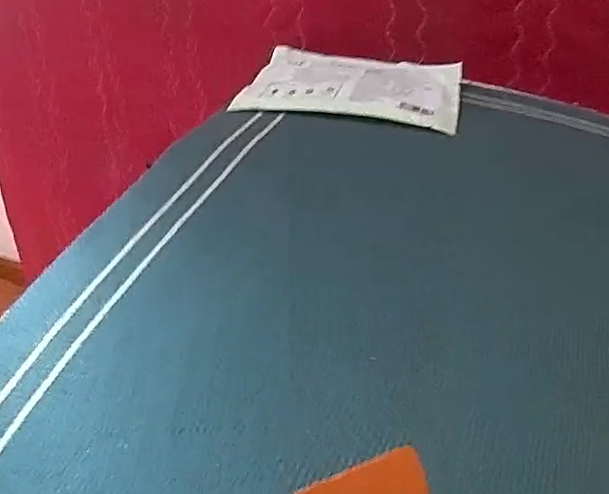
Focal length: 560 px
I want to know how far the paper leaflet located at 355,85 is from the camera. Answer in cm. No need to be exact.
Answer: about 38 cm
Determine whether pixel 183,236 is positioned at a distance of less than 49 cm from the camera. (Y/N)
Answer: Y
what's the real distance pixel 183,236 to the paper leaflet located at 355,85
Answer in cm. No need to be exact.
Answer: about 19 cm
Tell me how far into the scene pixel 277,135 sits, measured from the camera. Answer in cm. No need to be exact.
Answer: about 34 cm
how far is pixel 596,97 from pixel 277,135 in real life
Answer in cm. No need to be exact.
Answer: about 25 cm
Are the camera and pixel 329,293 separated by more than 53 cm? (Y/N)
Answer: N
